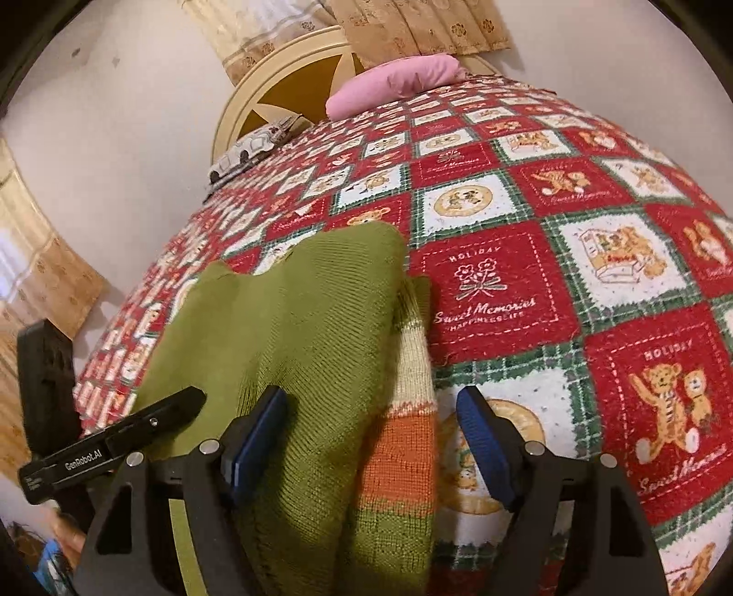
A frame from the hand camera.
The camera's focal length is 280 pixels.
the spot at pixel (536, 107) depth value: 33 cm
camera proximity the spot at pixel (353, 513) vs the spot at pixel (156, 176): the spot at pixel (353, 513)
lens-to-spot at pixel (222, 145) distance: 137 cm
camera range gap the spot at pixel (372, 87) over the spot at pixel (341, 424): 66 cm
